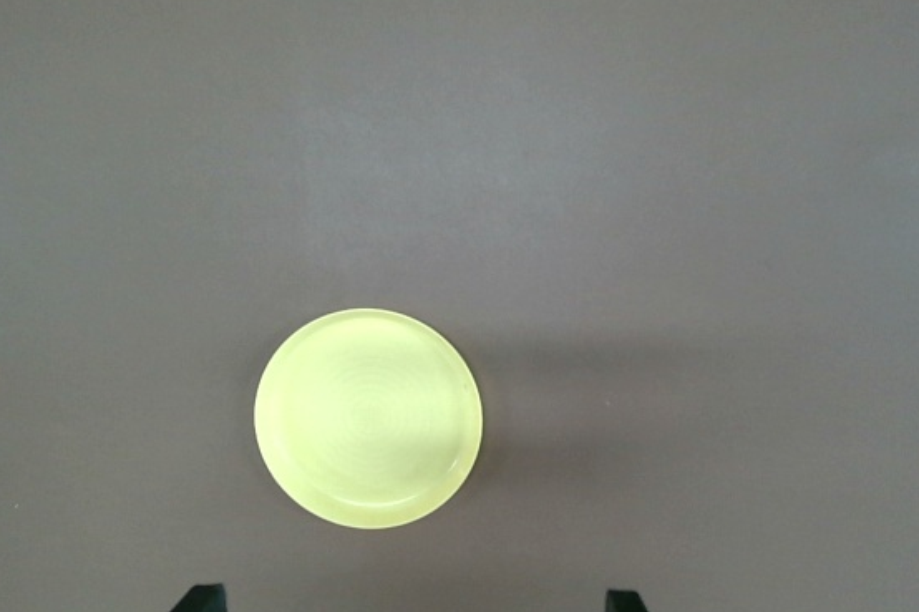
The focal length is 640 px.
Check whether the width of the yellow plate is under 12 centimetres.
No.
